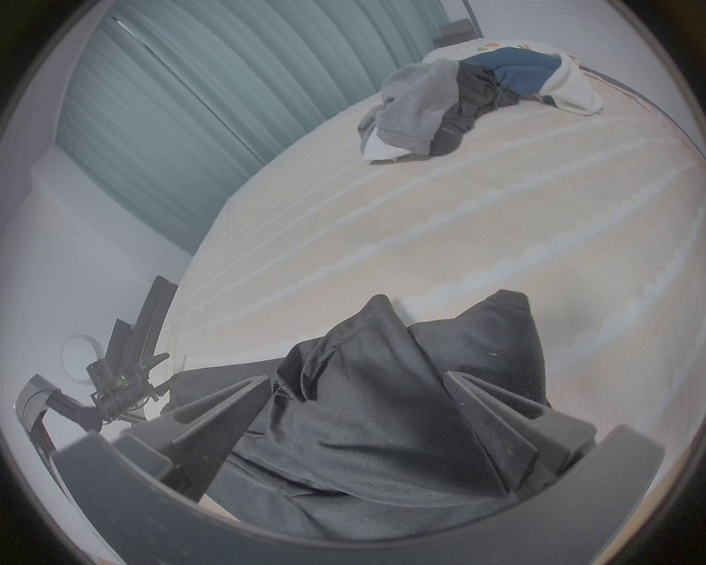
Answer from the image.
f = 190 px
Who's farther from the camera here, the spot at pixel [186, 202] or the spot at pixel [305, 247]? spot at pixel [186, 202]
For the log: distance between the spot at pixel [295, 231] and the spot at pixel [305, 256]? (in cm) 8
What distance separates the spot at pixel [276, 186] from the camera? (in cm) 60
